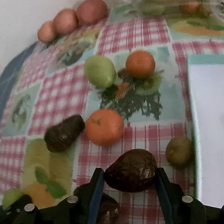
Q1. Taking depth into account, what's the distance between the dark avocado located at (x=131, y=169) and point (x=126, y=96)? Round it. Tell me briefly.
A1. roughly 4 inches

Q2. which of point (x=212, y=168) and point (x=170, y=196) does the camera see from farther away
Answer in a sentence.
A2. Point (x=212, y=168) is farther.

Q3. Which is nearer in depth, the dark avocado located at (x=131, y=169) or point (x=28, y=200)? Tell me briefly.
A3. The dark avocado located at (x=131, y=169), it seems.

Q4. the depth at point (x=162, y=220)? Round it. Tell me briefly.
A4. 4 inches or so.

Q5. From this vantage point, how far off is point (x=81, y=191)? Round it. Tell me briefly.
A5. Somewhere near 3 inches.

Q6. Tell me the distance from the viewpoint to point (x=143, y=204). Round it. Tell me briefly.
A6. Roughly 5 inches from the viewpoint.

